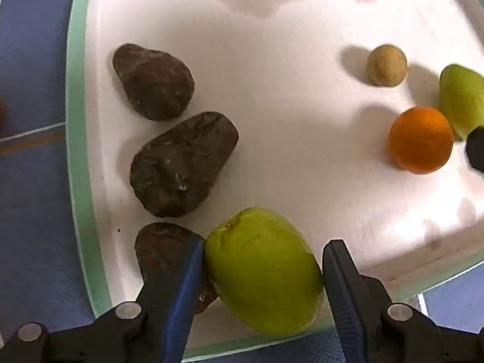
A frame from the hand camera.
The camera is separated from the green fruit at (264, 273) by 10.3 centimeters.
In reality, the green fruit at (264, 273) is 3.4 centimeters wide.
